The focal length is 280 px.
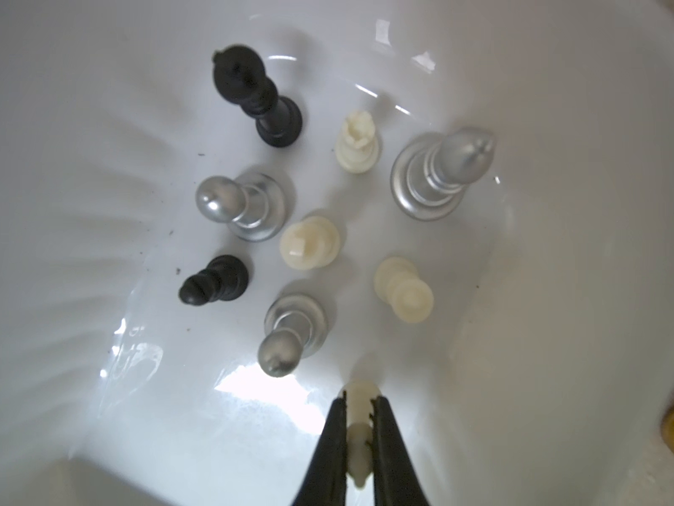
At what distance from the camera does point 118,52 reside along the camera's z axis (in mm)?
82

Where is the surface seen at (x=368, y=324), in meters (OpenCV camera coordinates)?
(0.014, 0.029, 0.122)

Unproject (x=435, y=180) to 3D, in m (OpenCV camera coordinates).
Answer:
(0.030, -0.020, 0.084)

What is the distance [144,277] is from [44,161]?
0.054m

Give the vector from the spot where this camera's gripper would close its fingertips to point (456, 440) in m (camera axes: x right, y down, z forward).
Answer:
(0.035, 0.012, 0.004)

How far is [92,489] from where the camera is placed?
13.3cm

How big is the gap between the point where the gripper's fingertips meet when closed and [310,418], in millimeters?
42

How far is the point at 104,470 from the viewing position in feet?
0.435

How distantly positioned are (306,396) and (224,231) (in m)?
0.075

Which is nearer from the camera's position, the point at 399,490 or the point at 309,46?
the point at 399,490

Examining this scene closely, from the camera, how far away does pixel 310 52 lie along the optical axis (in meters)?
0.105

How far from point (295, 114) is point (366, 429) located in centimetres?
10.3

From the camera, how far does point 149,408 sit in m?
0.130

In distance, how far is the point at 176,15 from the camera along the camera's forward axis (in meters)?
0.088

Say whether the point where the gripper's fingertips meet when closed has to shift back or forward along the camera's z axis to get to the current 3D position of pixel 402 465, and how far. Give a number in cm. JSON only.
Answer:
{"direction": "back", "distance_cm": 2.9}

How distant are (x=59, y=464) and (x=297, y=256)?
0.143 m

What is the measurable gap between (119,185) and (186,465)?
0.113 metres

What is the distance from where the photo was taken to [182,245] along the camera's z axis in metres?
0.123

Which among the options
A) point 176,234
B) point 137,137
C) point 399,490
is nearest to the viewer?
point 399,490

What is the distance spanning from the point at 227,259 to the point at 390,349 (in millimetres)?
76

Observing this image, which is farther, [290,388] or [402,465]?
[290,388]

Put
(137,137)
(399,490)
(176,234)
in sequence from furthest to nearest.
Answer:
(176,234), (137,137), (399,490)

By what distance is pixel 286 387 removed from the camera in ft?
0.416

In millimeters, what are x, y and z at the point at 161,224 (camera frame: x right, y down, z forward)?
(-71, -11, 121)

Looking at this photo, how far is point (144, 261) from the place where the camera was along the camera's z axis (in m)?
0.123

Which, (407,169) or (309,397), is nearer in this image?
(407,169)

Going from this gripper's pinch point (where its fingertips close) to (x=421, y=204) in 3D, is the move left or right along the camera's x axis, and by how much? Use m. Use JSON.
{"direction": "right", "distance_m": 0.024}
